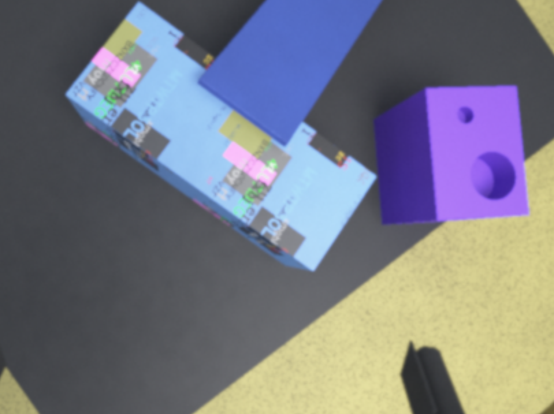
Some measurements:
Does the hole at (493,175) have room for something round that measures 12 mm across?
Yep.
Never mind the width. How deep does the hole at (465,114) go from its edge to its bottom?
7 mm.
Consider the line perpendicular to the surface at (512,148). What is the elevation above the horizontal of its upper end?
90 deg.
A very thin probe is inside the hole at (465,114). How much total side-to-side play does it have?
9 mm.
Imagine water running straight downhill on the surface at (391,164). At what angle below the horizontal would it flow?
90 deg.
